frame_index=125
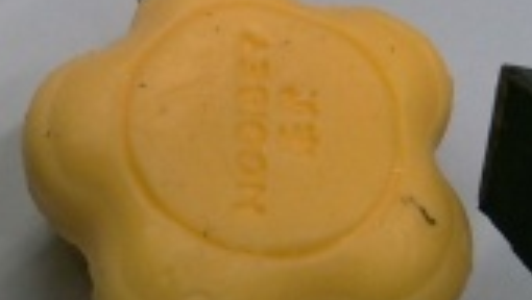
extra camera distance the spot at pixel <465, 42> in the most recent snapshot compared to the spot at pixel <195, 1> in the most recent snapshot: 0.05 metres
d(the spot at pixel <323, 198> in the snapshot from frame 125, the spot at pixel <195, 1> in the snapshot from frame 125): 0.03 metres
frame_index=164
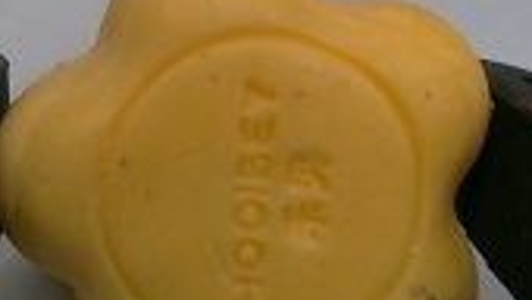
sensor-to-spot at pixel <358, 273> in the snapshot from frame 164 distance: 0.07 metres
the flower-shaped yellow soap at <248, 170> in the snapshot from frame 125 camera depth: 0.09 metres
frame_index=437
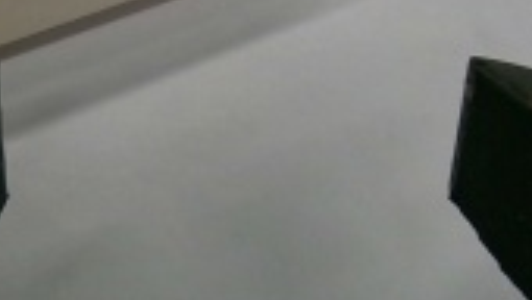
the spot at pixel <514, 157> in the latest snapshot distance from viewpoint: 0.09 metres
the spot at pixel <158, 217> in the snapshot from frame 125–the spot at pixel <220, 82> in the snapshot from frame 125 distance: 0.02 metres
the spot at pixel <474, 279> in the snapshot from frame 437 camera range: 0.13 metres
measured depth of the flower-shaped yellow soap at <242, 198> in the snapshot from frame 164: 0.07 metres
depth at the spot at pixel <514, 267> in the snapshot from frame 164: 0.09 metres
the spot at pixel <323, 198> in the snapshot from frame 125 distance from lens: 0.09 metres
